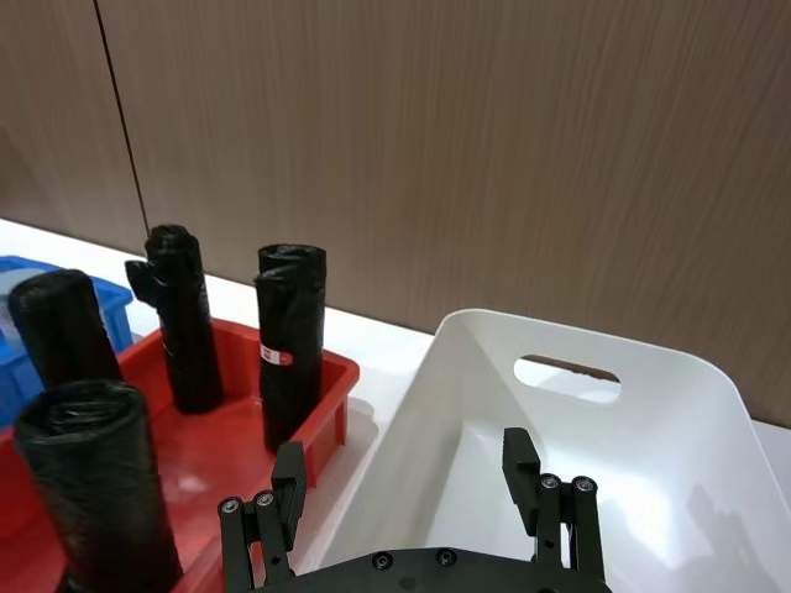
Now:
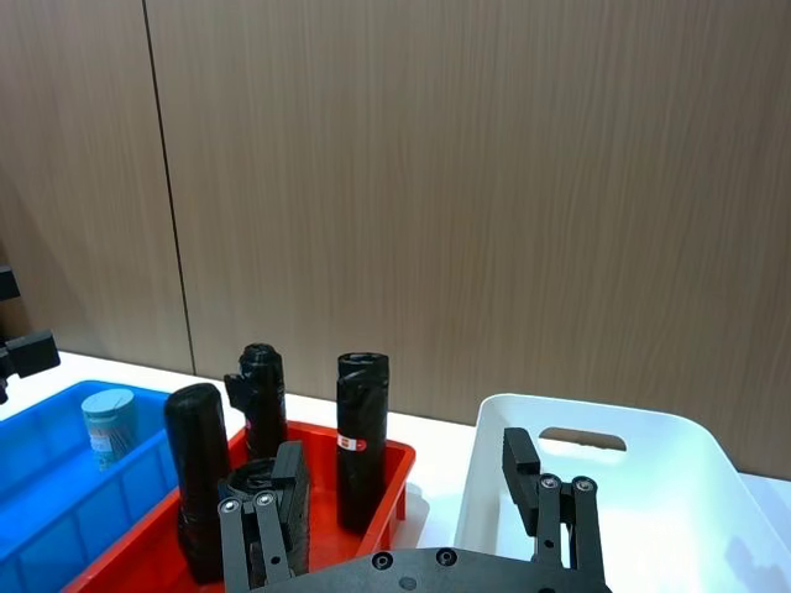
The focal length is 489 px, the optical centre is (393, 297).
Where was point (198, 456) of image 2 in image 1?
[61, 360]
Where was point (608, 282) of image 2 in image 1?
[636, 174]
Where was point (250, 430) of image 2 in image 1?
[164, 329]
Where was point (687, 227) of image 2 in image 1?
[762, 100]
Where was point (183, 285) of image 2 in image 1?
[132, 154]
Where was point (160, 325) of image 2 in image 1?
[112, 200]
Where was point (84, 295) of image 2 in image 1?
[30, 161]
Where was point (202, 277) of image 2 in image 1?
[150, 144]
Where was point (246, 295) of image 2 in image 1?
[200, 169]
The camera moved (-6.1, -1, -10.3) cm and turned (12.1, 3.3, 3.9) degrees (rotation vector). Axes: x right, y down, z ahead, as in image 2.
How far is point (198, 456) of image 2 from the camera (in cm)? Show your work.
In image 1: (61, 360)
Lens distortion: small
Without the rotation = (61, 360) rotated by (-12.1, -3.3, -3.9) degrees = (6, 501)
Disparity in x = 6 - 198 = -192 px
Pixels from centre = 6 - 393 = -387 px
Depth = (focal length × move right - pixels from centre × move ahead) / disparity = (489 × (-6.1) - (-387) × (-10.3)) / (-192) = (-2982.9 - 3986.1) / (-192) = -6969 / (-192) = 36.3 cm
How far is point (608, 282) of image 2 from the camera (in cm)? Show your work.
In image 1: (636, 174)
Lens distortion: small
Without the rotation = (636, 174) rotated by (-12.1, -3.3, -3.9) degrees = (590, 267)
Disparity in x = 590 - 608 = -18 px
Pixels from centre = 590 - 393 = 197 px
Depth = (focal length × move right - pixels from centre × move ahead) / disparity = (489 × (-6.1) - 197 × (-10.3)) / (-18) = (-2982.9 - (-2029.1)) / (-18) = -953.8 / (-18) = 53.0 cm
